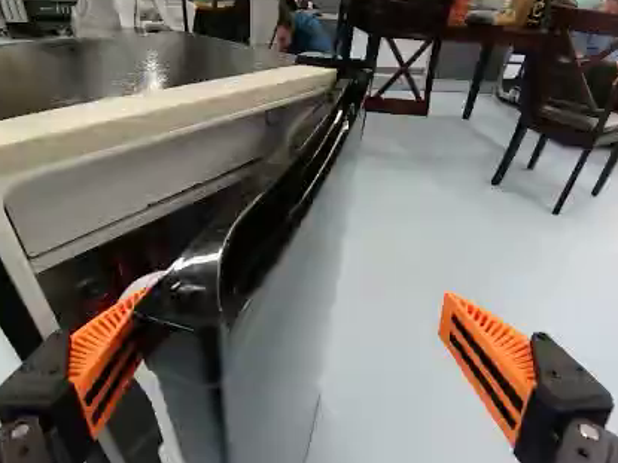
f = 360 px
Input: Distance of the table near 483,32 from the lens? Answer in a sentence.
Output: That's 2.03 metres.
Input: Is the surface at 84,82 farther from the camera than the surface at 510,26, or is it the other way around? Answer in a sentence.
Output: The more distant is the surface at 510,26.
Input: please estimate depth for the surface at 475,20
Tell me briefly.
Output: Looks like 2.06 metres.
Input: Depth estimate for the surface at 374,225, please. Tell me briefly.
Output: Approximately 1.61 metres.
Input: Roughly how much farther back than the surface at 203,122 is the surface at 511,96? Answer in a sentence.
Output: Depth difference is 3.14 metres.
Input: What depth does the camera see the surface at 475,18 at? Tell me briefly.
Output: 2.05 metres.
